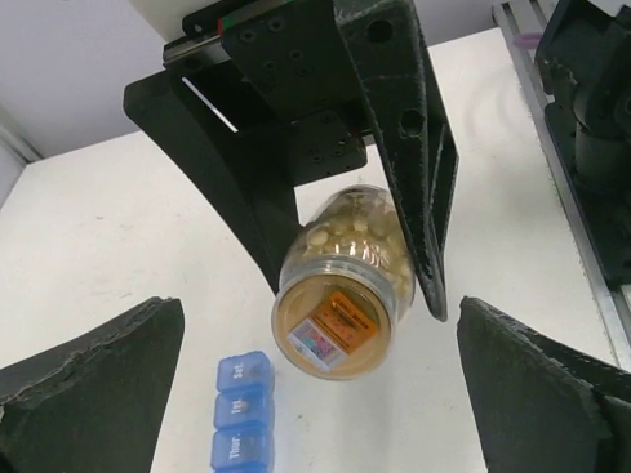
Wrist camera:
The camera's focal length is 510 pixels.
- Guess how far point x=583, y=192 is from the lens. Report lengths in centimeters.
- Approximately 38.9 cm.
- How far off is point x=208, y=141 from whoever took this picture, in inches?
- 7.1 in or so.
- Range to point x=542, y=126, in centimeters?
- It's roughly 45.8 cm from the lens.
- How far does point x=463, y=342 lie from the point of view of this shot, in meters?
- It's 0.143 m away.
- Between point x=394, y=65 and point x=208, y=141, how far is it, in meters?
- Approximately 0.069 m.
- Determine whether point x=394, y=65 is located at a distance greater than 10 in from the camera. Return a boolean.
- false
